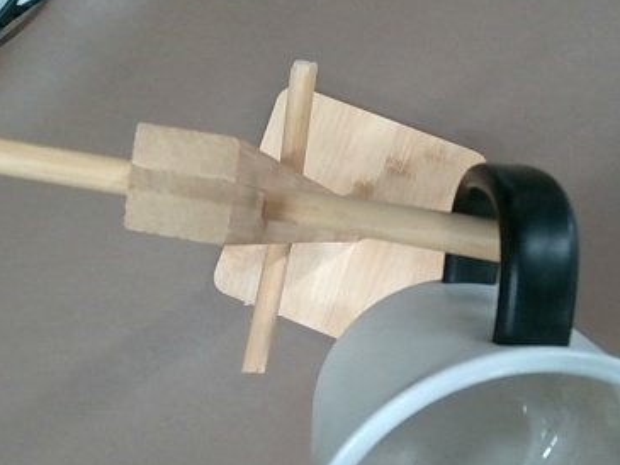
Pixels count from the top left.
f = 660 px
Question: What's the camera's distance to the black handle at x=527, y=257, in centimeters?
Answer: approximately 13.2 cm

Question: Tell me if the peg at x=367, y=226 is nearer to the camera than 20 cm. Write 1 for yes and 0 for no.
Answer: 1

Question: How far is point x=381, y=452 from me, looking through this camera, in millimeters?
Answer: approximately 209 mm

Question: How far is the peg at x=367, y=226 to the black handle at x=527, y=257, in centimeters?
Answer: approximately 4.7 cm

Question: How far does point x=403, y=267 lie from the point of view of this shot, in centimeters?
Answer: approximately 46.9 cm

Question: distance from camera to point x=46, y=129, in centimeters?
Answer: approximately 52.5 cm

